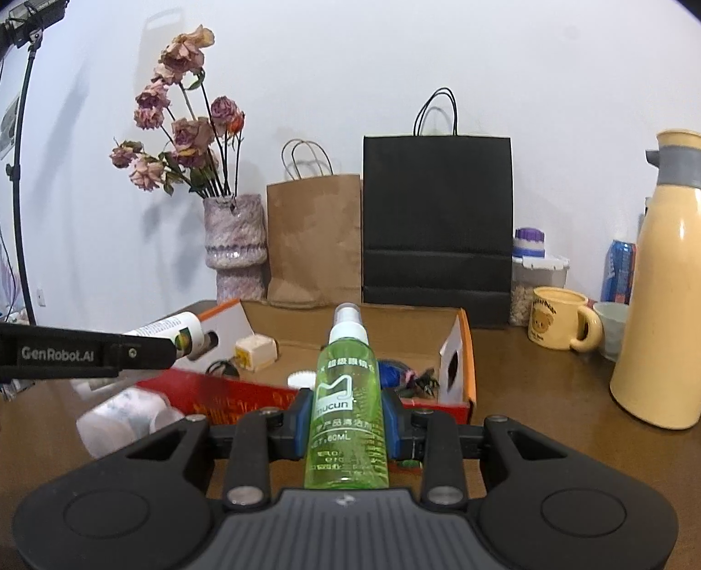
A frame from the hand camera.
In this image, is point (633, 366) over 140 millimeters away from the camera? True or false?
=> True
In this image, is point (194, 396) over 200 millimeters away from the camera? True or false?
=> True
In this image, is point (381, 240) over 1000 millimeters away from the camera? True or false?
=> False
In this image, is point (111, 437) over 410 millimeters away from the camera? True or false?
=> False
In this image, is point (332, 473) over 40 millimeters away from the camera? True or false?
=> True
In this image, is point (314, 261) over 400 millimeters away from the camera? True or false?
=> True
